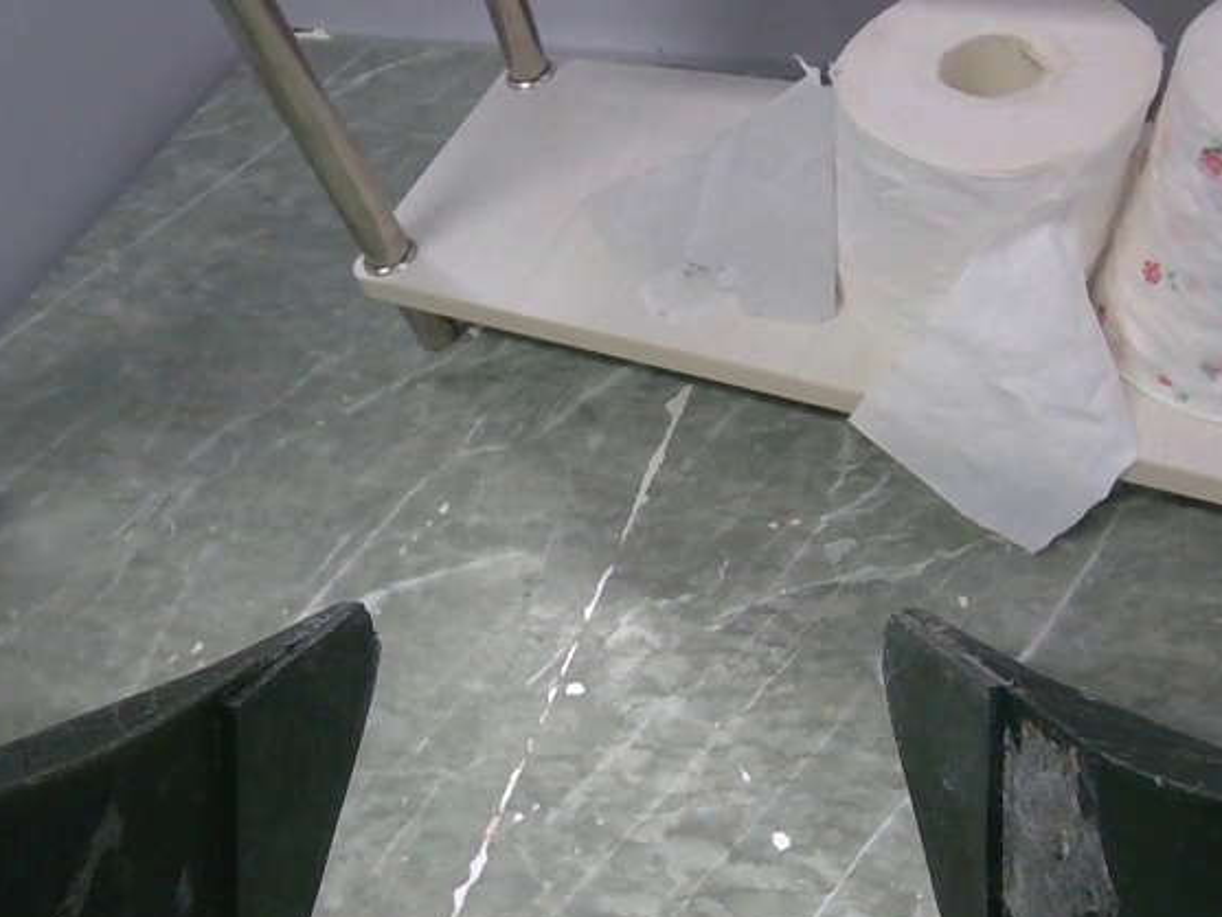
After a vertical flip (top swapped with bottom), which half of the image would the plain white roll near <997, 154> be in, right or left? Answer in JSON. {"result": "right"}
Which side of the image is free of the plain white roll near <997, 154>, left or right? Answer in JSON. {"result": "left"}
